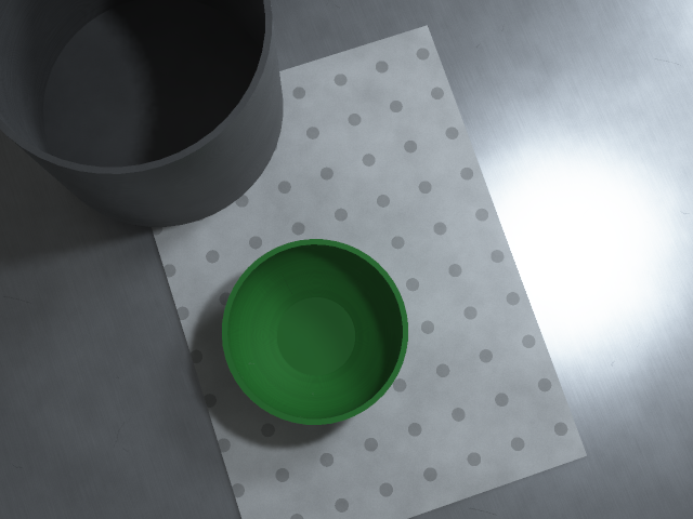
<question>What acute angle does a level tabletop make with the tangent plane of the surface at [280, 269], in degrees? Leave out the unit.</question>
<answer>54</answer>
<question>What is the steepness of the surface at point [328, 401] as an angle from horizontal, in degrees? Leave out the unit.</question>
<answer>47</answer>
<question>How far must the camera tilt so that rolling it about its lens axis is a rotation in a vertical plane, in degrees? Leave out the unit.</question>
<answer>80</answer>
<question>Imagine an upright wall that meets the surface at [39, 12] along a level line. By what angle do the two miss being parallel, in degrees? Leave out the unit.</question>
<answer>0</answer>
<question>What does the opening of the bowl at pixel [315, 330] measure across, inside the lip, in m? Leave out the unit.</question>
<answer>0.12</answer>
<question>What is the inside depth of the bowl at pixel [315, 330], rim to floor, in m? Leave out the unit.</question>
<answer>0.04</answer>
